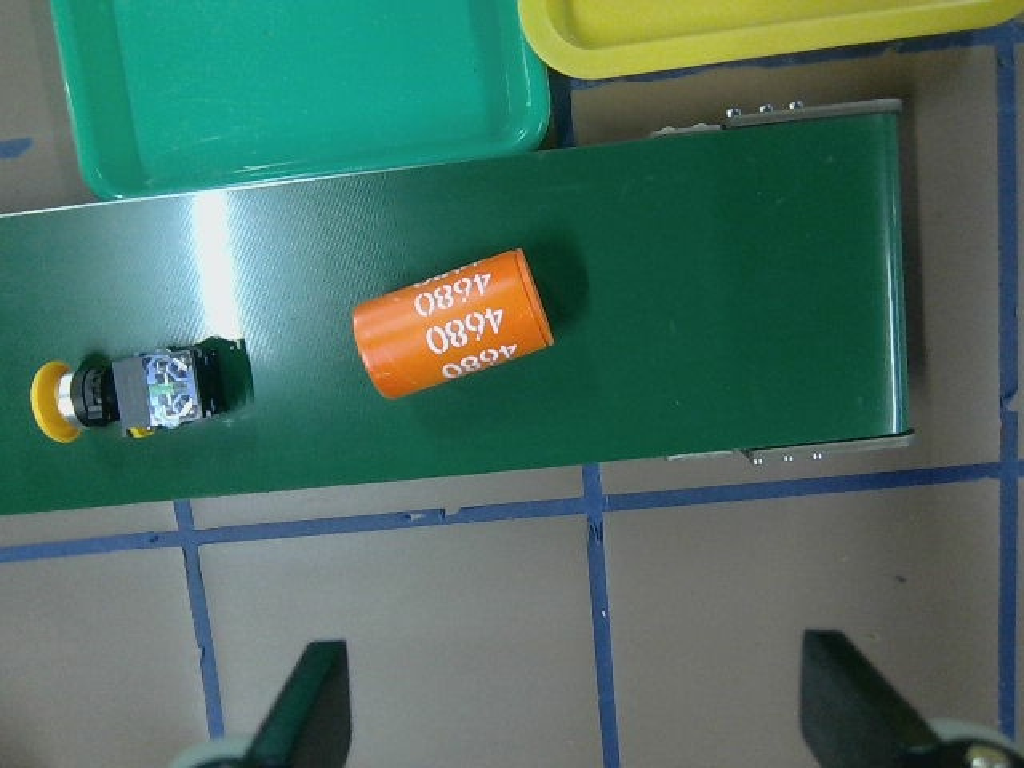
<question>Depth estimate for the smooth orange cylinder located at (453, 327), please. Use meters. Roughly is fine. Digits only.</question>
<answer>0.32</answer>
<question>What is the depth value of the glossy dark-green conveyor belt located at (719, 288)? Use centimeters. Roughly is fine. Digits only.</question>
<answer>35</answer>
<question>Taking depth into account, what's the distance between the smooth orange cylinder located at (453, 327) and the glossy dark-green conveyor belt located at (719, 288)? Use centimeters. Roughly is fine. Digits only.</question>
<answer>13</answer>
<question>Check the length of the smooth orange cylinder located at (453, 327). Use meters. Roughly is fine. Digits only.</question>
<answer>0.08</answer>
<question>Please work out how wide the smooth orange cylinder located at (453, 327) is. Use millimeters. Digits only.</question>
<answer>45</answer>
